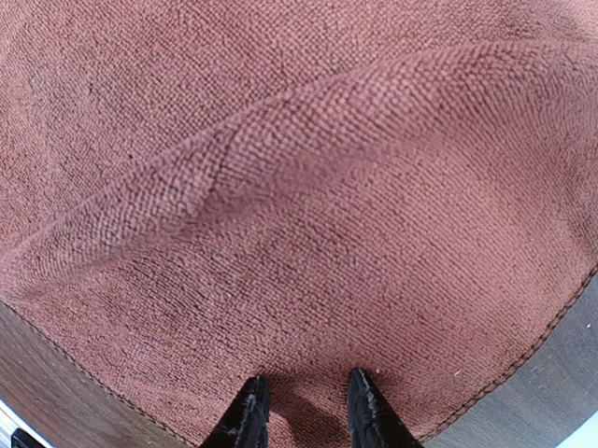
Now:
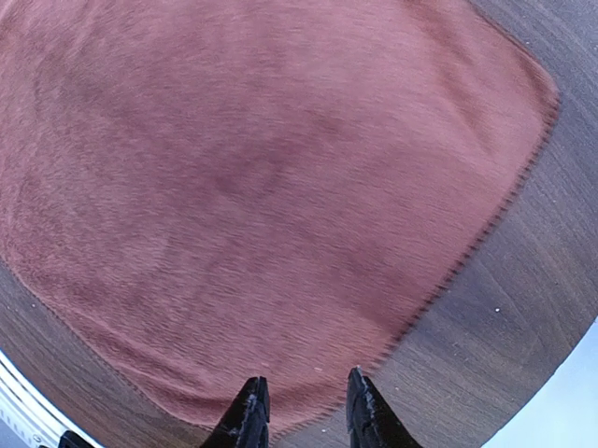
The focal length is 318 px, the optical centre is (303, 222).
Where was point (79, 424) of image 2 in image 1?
[32, 425]
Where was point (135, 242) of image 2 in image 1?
[70, 193]
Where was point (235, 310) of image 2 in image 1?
[227, 316]
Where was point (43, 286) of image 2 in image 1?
out of view
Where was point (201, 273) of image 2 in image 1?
[170, 251]
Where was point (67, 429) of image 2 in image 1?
[18, 427]
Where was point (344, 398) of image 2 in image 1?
hidden
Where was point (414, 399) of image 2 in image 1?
[466, 435]
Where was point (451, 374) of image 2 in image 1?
[518, 405]
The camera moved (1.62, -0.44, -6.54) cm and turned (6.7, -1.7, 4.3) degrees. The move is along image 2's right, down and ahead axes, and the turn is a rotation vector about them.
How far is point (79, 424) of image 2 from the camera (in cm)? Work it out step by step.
In image 1: (32, 425)
Lens distortion: too large to triangulate
Estimated depth ~ 17.8 cm
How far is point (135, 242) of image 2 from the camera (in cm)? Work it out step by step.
In image 1: (70, 193)
Lens distortion: too large to triangulate
Estimated depth ~ 14.7 cm
